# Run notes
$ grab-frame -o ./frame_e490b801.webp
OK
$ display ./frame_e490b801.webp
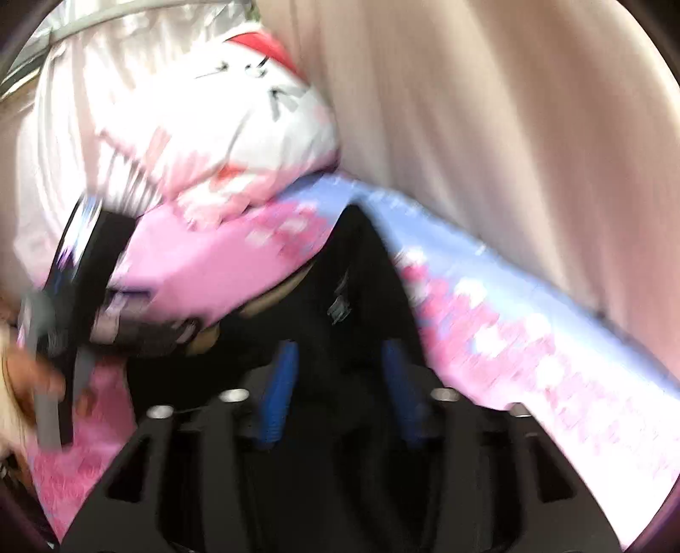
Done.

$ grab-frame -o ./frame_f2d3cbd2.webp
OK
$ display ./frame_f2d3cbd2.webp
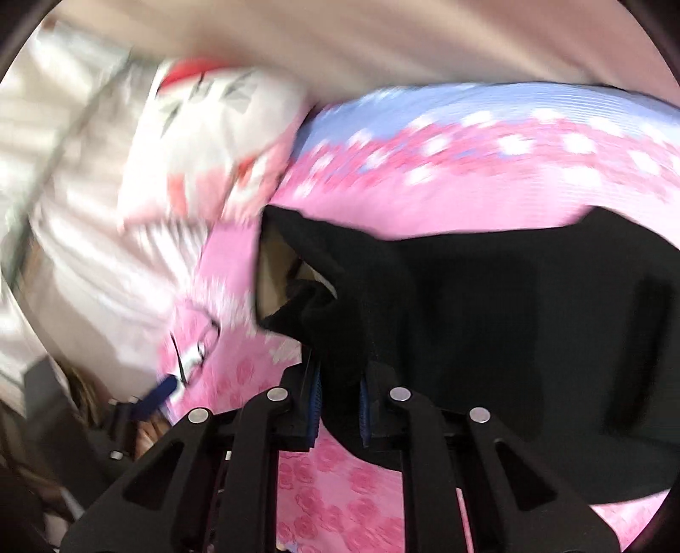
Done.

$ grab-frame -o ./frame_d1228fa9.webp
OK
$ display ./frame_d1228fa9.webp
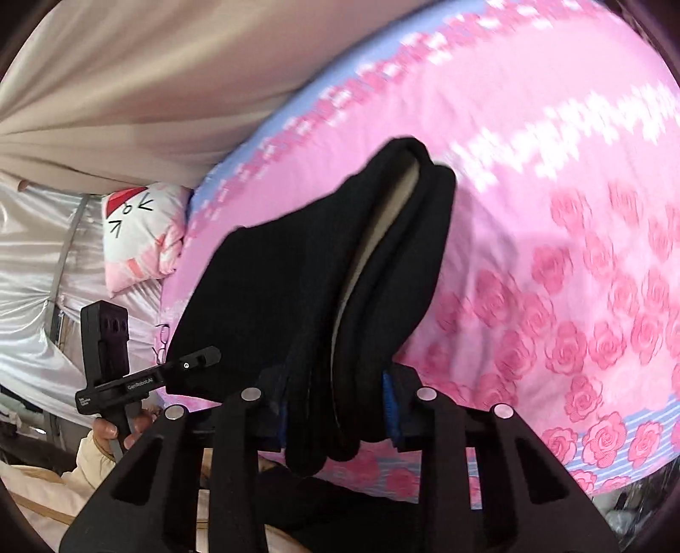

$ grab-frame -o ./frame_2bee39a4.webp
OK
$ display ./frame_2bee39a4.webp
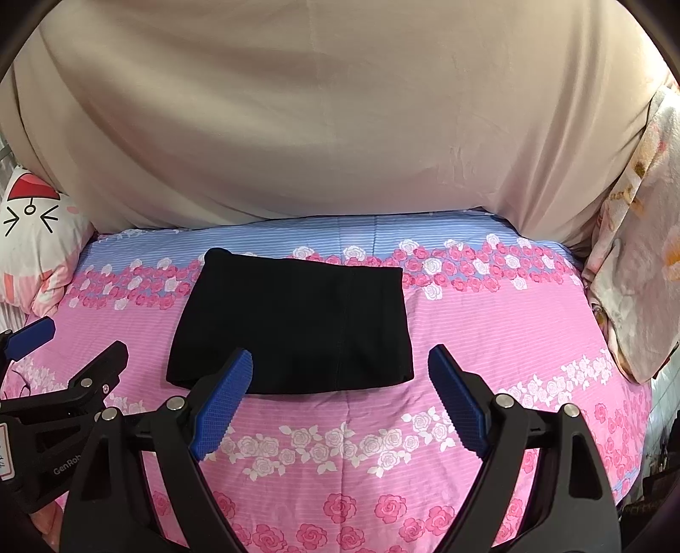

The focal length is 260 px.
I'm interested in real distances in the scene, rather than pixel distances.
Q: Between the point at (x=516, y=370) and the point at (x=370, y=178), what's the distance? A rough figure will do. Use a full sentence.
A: The point at (x=516, y=370) and the point at (x=370, y=178) sit about 377 millimetres from each other.
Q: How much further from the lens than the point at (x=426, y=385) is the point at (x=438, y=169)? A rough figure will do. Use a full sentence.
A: With the point at (x=426, y=385) set to zero depth, the point at (x=438, y=169) sits at 49 millimetres.
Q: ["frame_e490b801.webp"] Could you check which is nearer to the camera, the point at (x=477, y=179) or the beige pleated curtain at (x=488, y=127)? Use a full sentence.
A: Comparing the point at (x=477, y=179) and the beige pleated curtain at (x=488, y=127), the smaller distance from the camera belongs to the beige pleated curtain at (x=488, y=127).
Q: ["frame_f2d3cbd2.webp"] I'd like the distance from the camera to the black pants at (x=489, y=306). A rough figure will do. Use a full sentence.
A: The range from the camera to the black pants at (x=489, y=306) is 165 millimetres.
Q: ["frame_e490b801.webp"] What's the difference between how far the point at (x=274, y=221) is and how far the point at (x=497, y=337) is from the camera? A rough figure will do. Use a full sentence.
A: Behind the point at (x=497, y=337), at a greater camera distance, sits the point at (x=274, y=221), by 115 millimetres.
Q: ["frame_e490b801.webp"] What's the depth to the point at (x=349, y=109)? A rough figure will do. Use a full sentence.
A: The range from the camera to the point at (x=349, y=109) is 383 millimetres.
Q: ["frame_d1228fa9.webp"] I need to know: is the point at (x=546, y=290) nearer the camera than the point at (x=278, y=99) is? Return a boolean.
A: true
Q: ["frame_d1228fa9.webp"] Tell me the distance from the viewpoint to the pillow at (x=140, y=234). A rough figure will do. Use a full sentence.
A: The pillow at (x=140, y=234) lies at roughly 687 millimetres from the camera.
